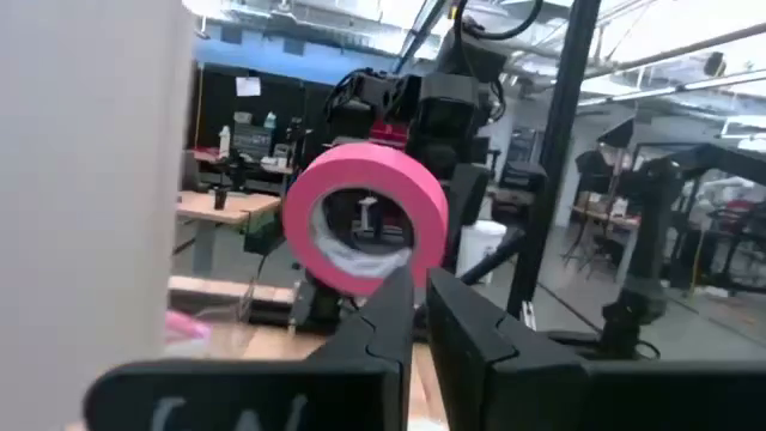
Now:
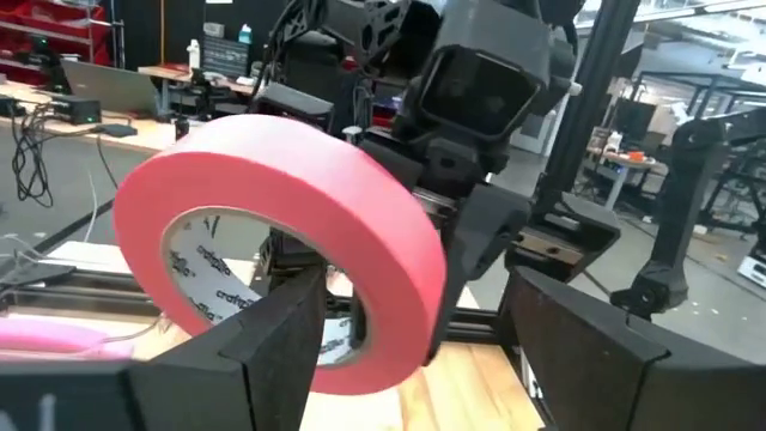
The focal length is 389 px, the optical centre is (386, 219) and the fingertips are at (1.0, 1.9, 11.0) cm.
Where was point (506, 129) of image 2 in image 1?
[467, 135]
